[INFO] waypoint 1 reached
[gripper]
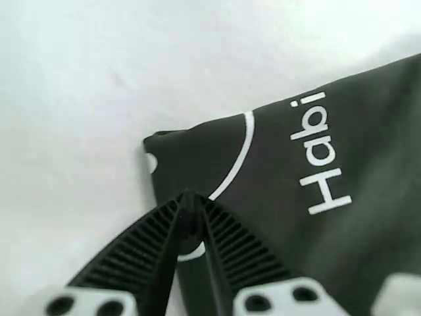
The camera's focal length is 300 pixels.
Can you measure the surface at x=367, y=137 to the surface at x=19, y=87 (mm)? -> 169 millimeters
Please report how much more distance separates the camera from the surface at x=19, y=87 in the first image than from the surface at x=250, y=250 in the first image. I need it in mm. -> 53 millimeters
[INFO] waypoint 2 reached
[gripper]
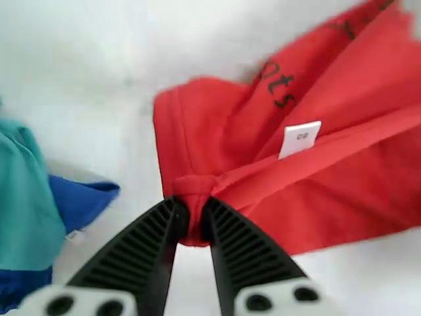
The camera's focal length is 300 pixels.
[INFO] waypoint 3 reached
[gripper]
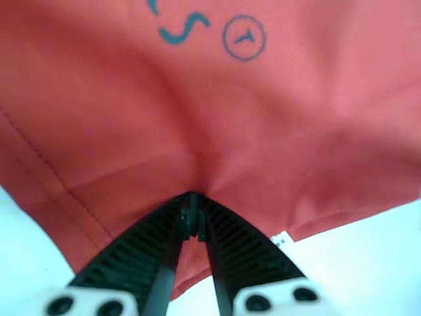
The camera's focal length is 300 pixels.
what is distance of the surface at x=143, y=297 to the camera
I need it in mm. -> 78 millimeters
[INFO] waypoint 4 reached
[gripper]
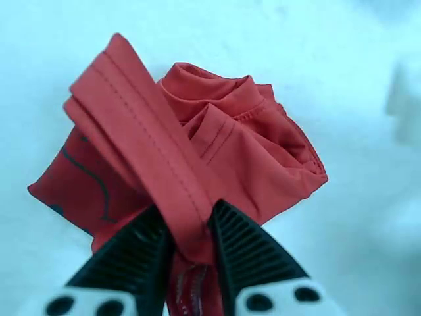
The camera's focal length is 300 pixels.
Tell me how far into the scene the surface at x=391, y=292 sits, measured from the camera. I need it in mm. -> 235 millimeters
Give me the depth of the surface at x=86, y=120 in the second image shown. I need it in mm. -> 212 millimeters
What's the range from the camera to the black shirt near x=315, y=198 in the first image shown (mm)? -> 137 millimeters
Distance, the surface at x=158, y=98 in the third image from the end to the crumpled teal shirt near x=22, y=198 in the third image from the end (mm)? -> 104 millimeters
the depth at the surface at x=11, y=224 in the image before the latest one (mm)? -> 118 millimeters
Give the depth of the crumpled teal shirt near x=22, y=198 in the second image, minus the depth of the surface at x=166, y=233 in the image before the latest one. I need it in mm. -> 76 millimeters
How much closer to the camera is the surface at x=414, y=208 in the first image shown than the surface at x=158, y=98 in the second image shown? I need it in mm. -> 68 millimeters
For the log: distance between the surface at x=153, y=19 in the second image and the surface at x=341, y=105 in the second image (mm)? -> 128 millimeters
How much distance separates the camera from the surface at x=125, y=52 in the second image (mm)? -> 196 millimeters
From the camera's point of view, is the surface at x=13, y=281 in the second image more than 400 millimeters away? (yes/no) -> no
